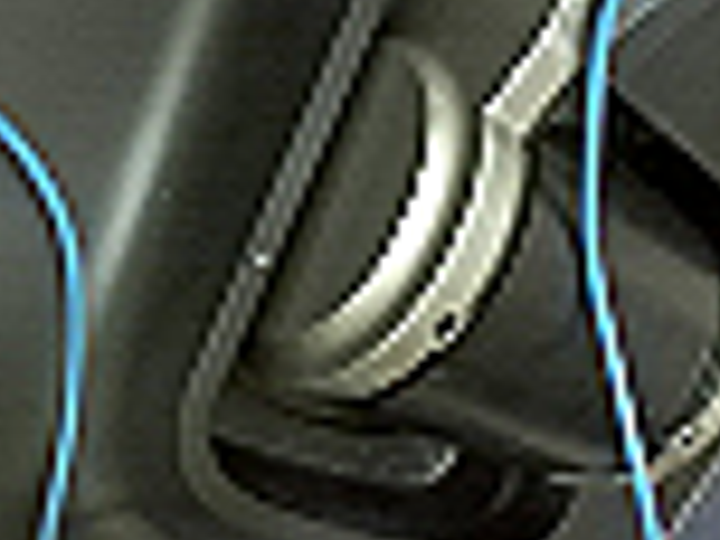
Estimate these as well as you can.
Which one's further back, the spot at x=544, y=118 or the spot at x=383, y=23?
The spot at x=383, y=23
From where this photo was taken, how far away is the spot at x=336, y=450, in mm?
364 millimetres
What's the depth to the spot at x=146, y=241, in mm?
261 millimetres
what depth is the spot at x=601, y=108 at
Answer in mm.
234 millimetres
